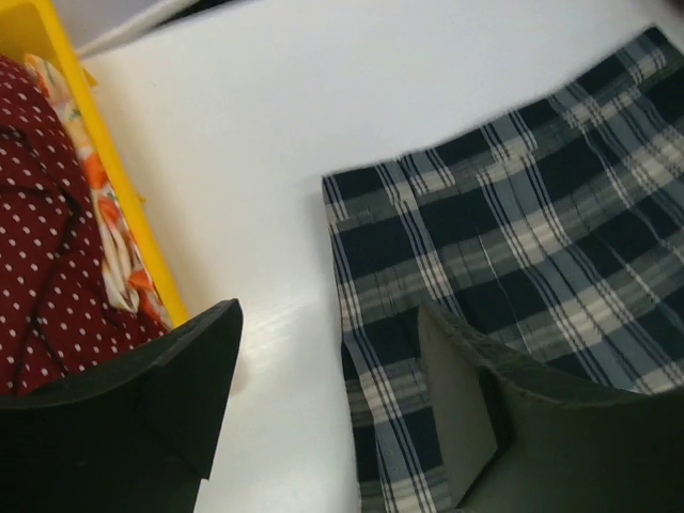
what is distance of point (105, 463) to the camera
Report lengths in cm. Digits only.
6.5

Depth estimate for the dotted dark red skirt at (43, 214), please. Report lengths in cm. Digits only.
31.4

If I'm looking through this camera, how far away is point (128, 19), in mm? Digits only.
417

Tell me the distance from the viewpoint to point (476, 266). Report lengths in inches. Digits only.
14.7

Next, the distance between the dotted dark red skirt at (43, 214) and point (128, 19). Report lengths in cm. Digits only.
23.2

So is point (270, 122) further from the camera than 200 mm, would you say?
Yes

